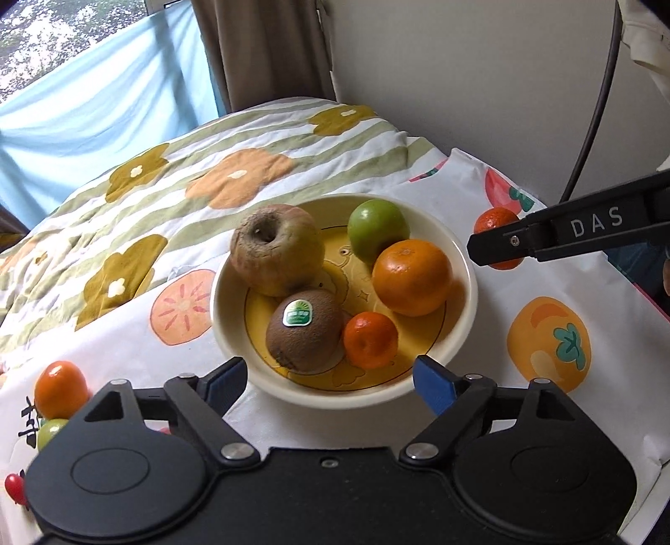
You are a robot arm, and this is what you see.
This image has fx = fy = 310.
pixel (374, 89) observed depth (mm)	1031
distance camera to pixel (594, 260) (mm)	192
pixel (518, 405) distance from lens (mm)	84
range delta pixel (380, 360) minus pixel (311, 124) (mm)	-727
